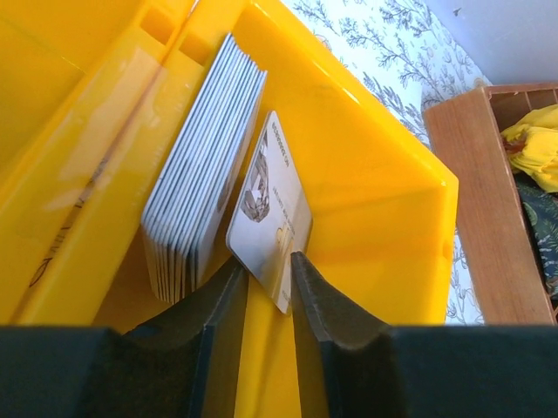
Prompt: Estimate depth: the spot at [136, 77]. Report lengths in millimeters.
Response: around 79 mm

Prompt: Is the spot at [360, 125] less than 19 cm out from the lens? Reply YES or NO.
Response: YES

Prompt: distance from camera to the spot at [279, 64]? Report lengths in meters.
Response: around 0.120 m

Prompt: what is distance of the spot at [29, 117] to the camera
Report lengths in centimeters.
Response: around 13.3 cm

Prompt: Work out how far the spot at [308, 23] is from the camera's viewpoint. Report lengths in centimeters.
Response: around 24.2 cm

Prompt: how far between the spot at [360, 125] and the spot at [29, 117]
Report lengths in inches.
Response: around 4.7 in

